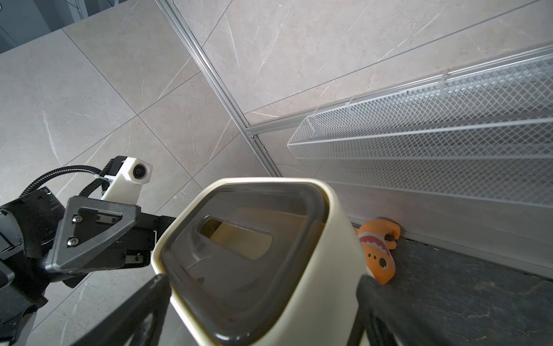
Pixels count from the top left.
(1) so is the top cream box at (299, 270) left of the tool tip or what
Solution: No
